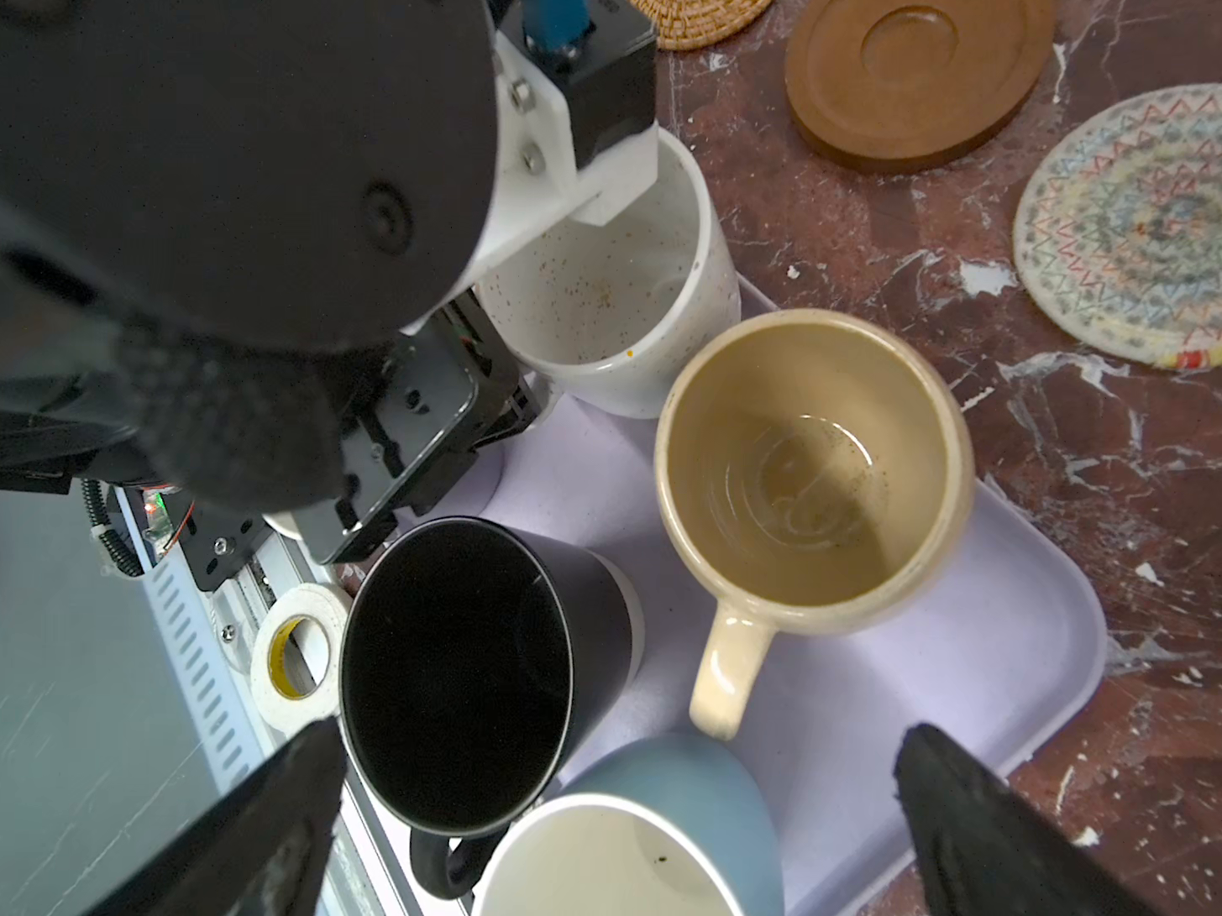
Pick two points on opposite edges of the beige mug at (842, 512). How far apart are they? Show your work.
Actual size ≈ 8.4 cm
Edge pixels: (669, 537), (974, 493)
Size in pixels = √((974 - 669)² + (537 - 493)²) = 308 px
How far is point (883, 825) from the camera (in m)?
0.216
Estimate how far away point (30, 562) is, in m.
0.440
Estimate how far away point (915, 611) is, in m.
0.225
